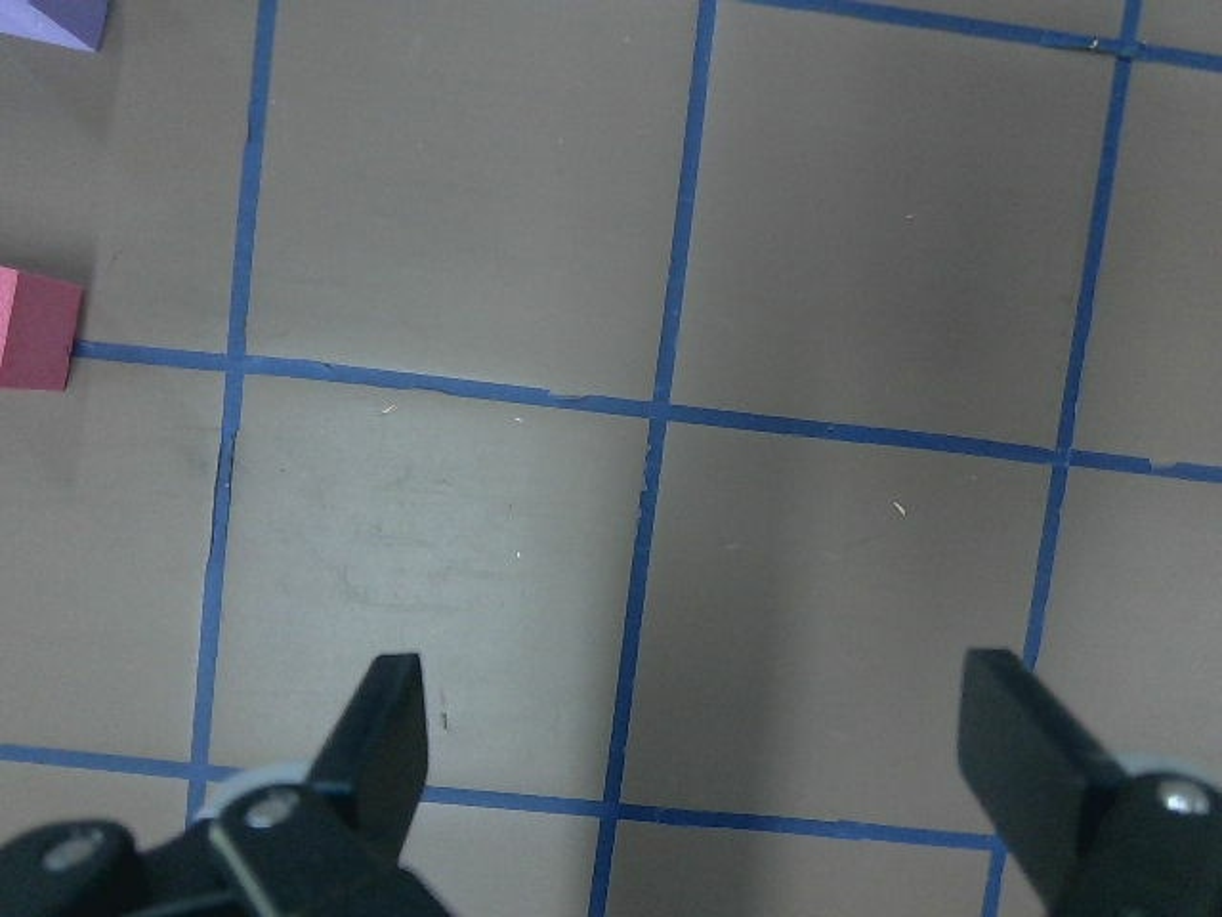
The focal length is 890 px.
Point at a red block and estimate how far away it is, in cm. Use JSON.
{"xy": [41, 306], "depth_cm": 46.4}
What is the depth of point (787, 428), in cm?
51.7
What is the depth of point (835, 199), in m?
0.508
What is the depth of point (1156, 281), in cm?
51.9
